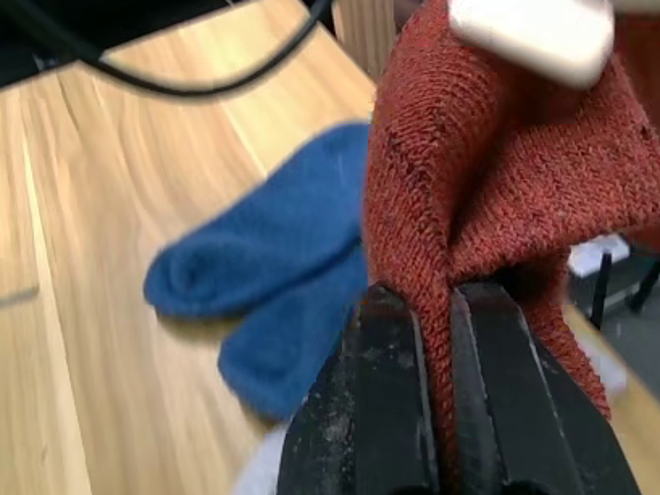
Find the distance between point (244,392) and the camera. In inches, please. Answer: Roughly 11.3 in from the viewpoint.
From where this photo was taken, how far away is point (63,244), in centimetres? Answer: I'd estimate 39.0 cm.
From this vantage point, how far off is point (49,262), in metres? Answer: Approximately 0.383 m.
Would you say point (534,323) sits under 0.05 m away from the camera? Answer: nope
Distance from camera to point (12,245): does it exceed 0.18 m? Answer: yep
